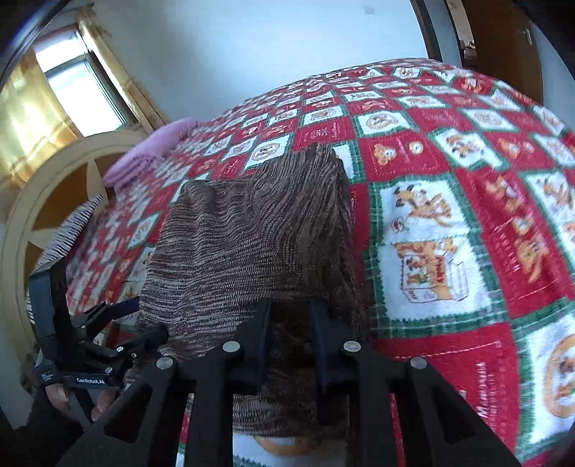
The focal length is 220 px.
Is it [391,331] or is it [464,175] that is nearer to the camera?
[391,331]

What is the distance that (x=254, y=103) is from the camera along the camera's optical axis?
2.694ft

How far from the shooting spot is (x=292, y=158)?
0.742 ft

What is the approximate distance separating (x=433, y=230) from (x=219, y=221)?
0.623 ft

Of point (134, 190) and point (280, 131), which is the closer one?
point (280, 131)

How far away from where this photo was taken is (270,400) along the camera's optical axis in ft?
0.315

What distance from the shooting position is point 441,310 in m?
0.105

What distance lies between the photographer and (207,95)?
5.244ft

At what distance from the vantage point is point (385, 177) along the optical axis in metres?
0.198

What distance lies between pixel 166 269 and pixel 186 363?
0.154 m

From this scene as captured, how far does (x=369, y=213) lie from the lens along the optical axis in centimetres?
17.8

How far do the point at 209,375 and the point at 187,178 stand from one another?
1.601 feet

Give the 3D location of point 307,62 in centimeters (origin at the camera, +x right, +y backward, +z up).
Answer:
(15.4, -138.9, 157.4)

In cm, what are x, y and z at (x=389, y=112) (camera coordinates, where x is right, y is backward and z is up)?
(16.1, -28.2, 21.8)

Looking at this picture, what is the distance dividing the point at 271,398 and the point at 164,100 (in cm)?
224.1

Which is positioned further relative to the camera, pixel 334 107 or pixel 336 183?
pixel 334 107

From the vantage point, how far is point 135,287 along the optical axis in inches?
10.49

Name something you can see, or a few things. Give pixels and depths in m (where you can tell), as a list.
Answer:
- pink folded cloth (151, 151): 0.847 m
- curtained window (72, 83)
- cream headboard (22, 223)
